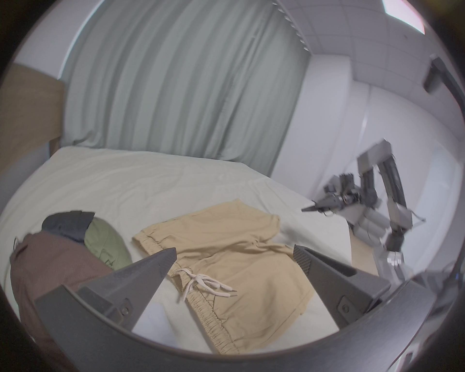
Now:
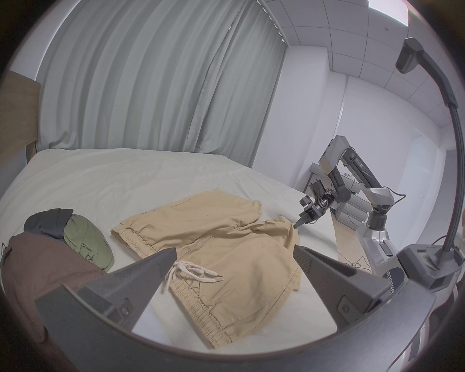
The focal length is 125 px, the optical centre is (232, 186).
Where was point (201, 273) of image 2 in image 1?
[217, 287]
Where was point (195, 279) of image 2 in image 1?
[210, 292]
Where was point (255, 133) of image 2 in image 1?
[277, 142]
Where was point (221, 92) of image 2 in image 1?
[244, 101]
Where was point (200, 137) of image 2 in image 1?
[222, 144]
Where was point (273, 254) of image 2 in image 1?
[288, 273]
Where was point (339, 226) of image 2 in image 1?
[356, 242]
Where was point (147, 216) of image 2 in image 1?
[168, 224]
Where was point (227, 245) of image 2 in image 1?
[244, 261]
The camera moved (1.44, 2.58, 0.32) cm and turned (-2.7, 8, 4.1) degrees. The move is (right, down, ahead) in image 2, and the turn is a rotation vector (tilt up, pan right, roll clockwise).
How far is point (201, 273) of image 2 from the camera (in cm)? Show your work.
Match in image 1: (217, 287)
Lens distortion: too large to triangulate
Depth by eye ≈ 20.0 cm
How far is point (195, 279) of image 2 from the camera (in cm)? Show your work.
Match in image 1: (210, 292)
Lens distortion: too large to triangulate
Depth by eye ≈ 19.1 cm
